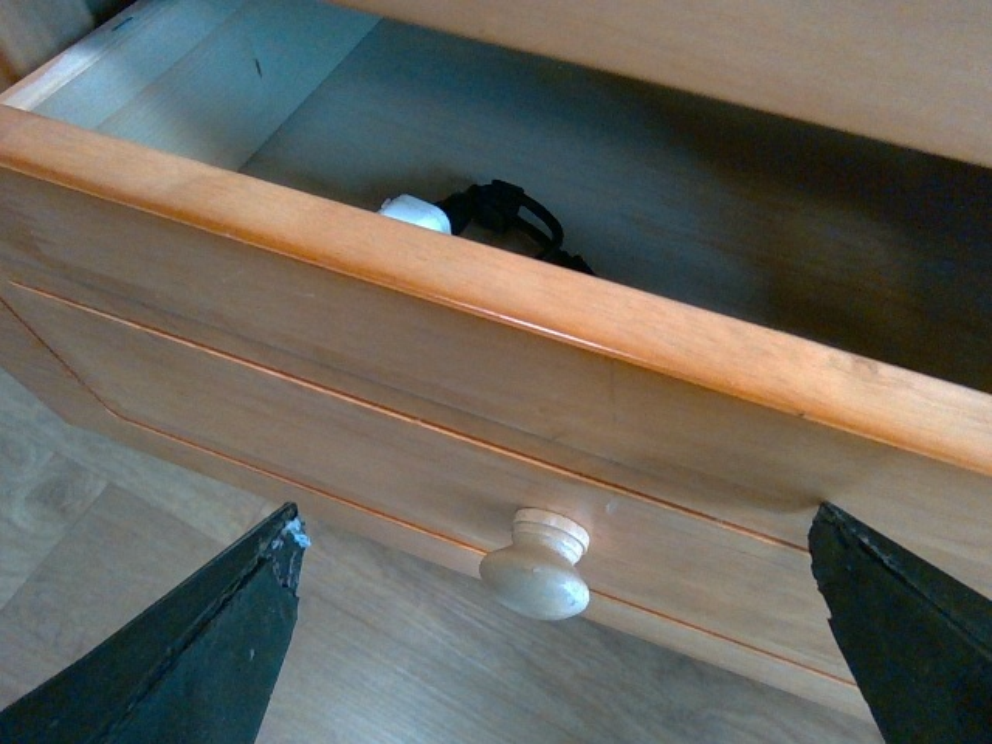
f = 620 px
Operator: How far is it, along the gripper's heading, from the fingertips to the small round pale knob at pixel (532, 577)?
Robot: 1.2 cm
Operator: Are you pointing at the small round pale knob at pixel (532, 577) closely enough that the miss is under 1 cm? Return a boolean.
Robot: false
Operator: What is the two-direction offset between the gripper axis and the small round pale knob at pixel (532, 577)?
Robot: 0.1 cm left and 2.7 cm down
